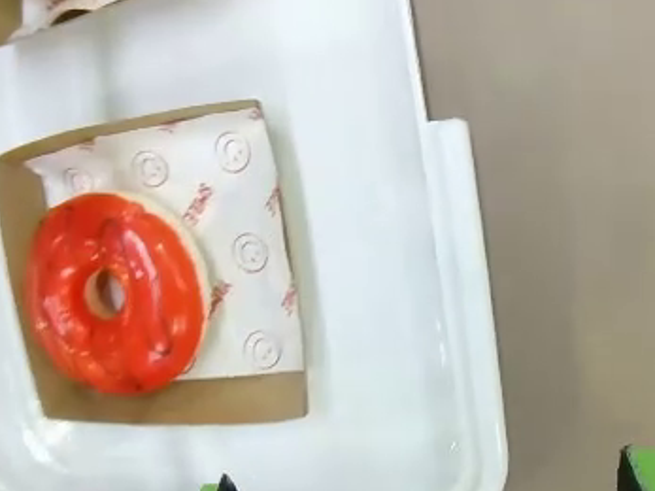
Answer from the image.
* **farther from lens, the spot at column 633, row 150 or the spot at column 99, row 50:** spot at column 99, row 50
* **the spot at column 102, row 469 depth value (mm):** 340
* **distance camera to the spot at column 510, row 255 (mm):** 281
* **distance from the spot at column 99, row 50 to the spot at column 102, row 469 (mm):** 214
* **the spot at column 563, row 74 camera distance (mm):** 263
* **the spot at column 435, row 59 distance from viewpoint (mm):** 276
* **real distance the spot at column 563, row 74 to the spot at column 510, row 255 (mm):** 79
